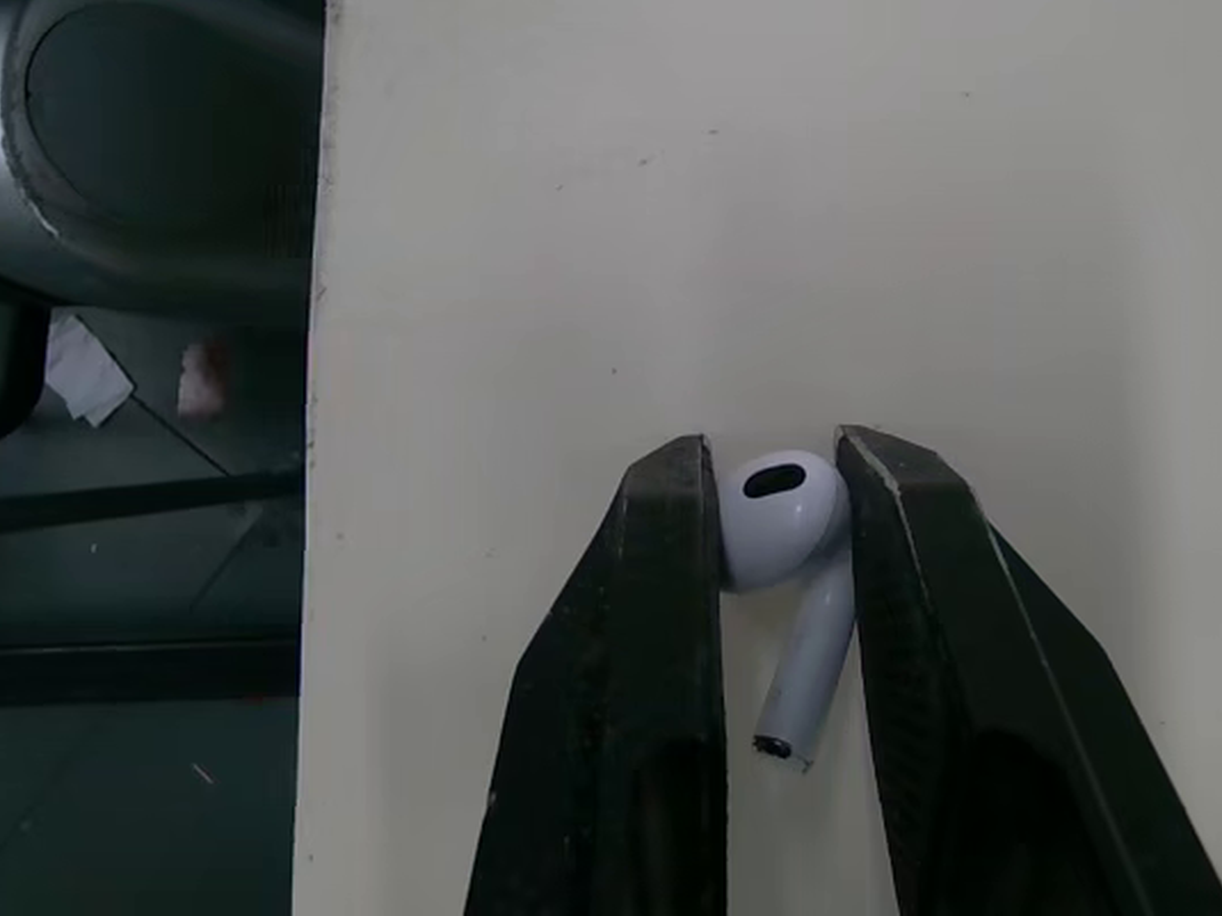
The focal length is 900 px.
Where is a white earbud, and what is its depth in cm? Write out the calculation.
Pixel: (784, 503)
Opposite edges: (781, 452), (797, 763)
Apparent size = √((797 - 781)² + (763 - 452)²) = 311 px
Physical size ≈ 3.2 cm
Depth = focal length · physical size / apparent size = 900 · 3.2 / 311 = 9.3 cm
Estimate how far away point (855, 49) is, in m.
0.107
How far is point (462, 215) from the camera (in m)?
0.108
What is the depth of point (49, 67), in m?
0.221
